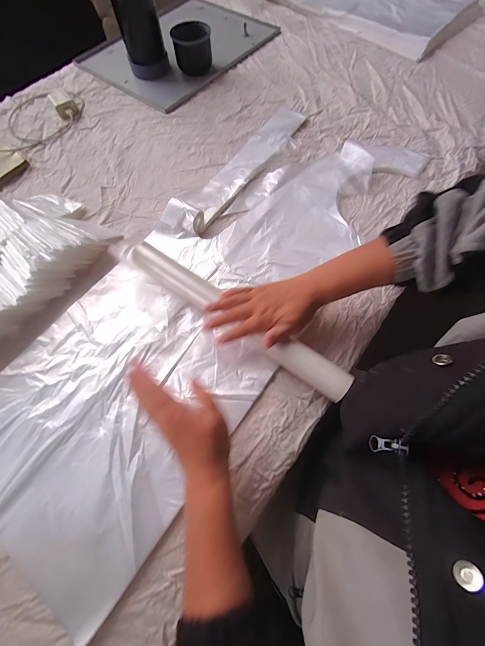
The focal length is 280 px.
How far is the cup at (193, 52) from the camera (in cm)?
65.8
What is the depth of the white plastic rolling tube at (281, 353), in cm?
40.3
